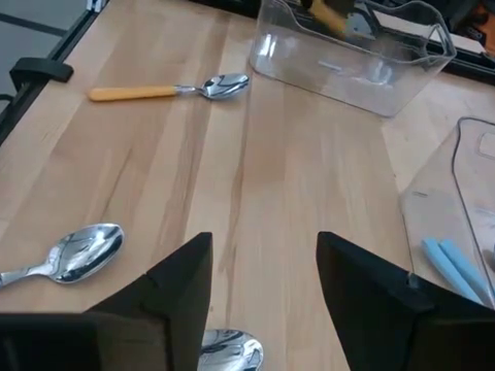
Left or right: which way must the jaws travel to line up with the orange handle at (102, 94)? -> Left, I think.
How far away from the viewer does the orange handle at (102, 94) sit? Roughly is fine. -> Roughly 36 centimetres.
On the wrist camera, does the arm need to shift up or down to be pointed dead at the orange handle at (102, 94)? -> Go up to aim at the orange handle at (102, 94).
